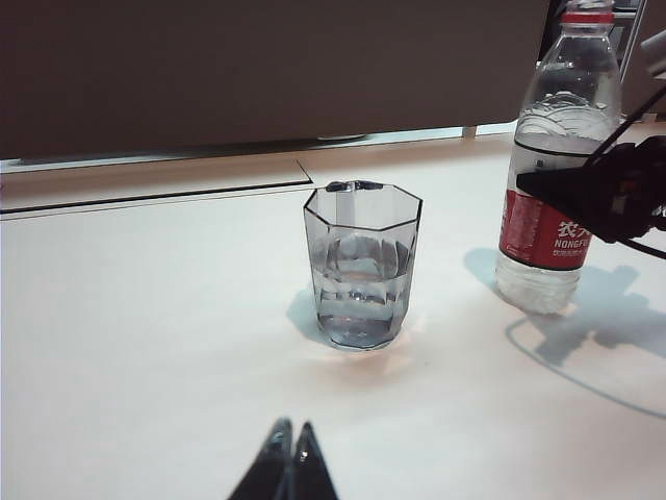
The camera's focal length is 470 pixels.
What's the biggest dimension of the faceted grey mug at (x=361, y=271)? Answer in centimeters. Roughly 12.3 centimeters at its longest.
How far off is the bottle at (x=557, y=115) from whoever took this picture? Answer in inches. The camera is 12.5 inches from the bottle at (x=557, y=115).
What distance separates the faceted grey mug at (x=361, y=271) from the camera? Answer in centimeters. Looks like 30.4 centimeters.
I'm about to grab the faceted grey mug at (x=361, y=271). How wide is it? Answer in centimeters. Approximately 7.0 centimeters.
